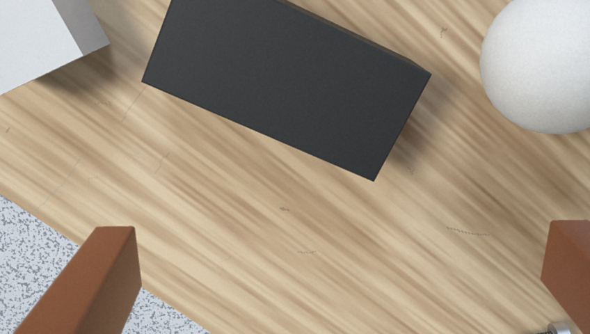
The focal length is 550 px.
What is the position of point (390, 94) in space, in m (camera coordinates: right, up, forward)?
(0.035, 0.027, 0.204)

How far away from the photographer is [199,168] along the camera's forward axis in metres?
0.25

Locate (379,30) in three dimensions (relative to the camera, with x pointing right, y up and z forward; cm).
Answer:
(3.6, 5.7, 23.2)

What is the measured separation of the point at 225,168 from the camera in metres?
0.25

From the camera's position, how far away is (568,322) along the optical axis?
0.28 meters

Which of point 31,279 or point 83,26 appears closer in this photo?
point 83,26

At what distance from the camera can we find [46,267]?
26.7 cm

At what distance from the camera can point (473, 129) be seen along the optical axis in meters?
0.25

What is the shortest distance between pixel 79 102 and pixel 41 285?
96mm

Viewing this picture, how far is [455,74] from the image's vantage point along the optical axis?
0.786ft

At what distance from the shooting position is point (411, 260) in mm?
270

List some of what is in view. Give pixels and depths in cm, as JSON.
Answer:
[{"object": "block", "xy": [44, 37], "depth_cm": 19.7}, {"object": "ball", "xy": [540, 65], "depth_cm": 18.8}, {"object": "box", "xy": [288, 77], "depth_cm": 20.1}]

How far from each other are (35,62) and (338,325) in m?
0.18

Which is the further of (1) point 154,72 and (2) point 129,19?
(2) point 129,19

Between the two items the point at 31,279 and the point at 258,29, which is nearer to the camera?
the point at 258,29

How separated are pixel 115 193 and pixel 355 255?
0.12 meters

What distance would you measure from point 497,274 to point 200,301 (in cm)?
14.8

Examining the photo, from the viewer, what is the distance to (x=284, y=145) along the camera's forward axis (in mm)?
248
